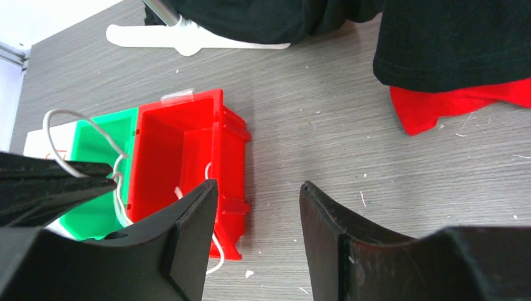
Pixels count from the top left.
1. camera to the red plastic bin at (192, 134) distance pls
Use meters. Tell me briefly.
About 0.386 metres from the camera.
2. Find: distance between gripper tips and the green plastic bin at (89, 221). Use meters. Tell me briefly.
0.335 metres in a straight line.
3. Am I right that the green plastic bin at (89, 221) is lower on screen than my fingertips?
Yes.
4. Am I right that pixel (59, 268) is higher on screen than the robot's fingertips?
No.
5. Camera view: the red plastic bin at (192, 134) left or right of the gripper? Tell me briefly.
From what I can see, left.
